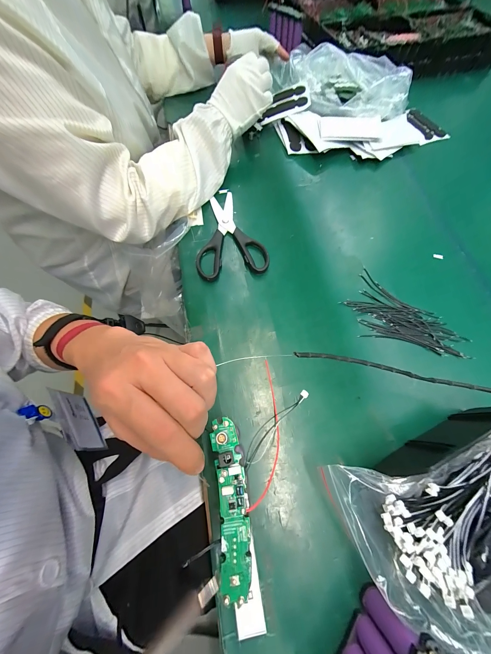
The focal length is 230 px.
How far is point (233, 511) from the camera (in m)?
0.172
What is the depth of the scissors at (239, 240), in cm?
37.7
